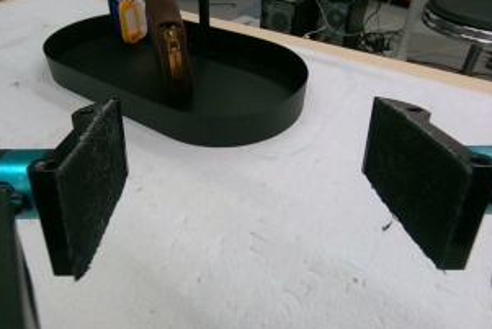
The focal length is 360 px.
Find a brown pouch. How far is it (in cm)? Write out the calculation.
Position in the image: (165, 22)
Edges: (152, 43), (185, 33)
Size in the image = sqrt((185 - 152)^2 + (43 - 33)^2) = 34 px
True size: about 2.7 cm
Distance from the camera = focal length * true size / size in the image = 360 * 2.7 / 34 = 28.6 cm
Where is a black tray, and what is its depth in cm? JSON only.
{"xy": [257, 63], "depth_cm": 38.6}
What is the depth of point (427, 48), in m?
1.913
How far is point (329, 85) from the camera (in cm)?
35.4
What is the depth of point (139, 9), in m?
0.411
